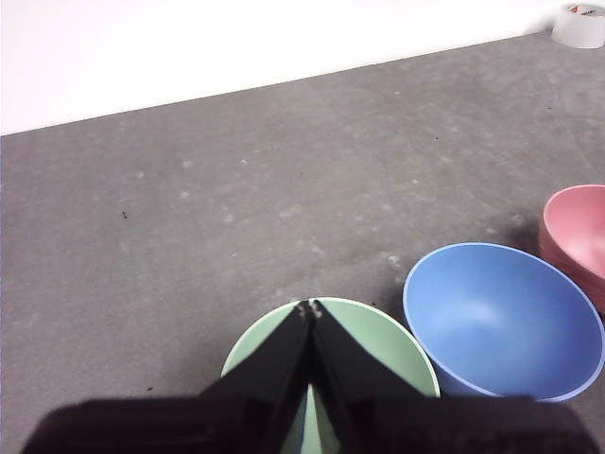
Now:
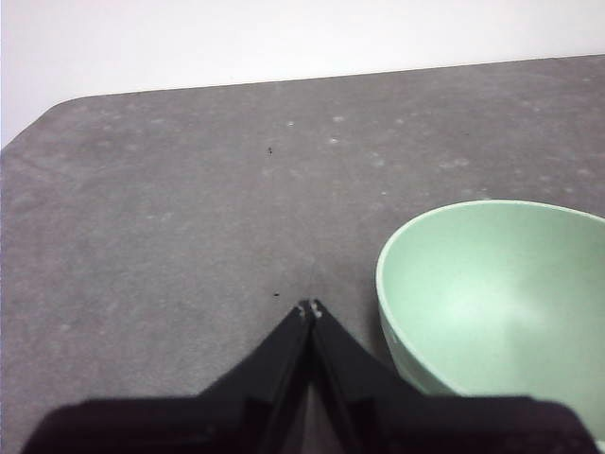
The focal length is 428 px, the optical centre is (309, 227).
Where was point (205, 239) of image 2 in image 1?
[76, 340]
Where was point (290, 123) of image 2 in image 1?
[140, 174]
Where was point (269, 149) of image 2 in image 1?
[124, 214]
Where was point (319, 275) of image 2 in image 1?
[185, 359]
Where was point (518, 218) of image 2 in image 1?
hidden
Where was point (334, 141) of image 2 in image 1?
[185, 195]
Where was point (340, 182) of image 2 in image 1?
[195, 247]
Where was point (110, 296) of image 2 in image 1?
[0, 423]
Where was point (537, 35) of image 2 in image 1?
[357, 46]
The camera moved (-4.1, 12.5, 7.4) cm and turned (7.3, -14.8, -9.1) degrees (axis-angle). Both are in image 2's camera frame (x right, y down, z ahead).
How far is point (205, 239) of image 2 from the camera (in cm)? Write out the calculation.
Match in image 1: (76, 340)
Lens distortion: small
Corrected for the turn = (76, 340) rotated by (-7.3, 14.8, 9.1) degrees = (181, 358)
Shift in y = 358 - 239 = 119 px
Pixels from centre = 358 - 227 = 131 px
Depth = (focal length × move down - pixels from centre × move ahead) / shift = (428 × 12.5 - 131 × 7.4) / 119 = (5350 - 969.4) / 119 = 4380.6 / 119 = 36.8 cm
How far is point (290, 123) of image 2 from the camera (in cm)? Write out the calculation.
Match in image 1: (140, 174)
Lens distortion: small
Corrected for the turn = (140, 174) rotated by (-7.3, 14.8, 9.1) degrees = (264, 215)
Shift in y = 215 - 123 = 92 px
Pixels from centre = 215 - 227 = -12 px
Depth = (focal length × move down - pixels from centre × move ahead) / shift = (428 × 12.5 - (-12) × 7.4) / 92 = (5350 - (-88.8)) / 92 = 5438.8 / 92 = 59.1 cm
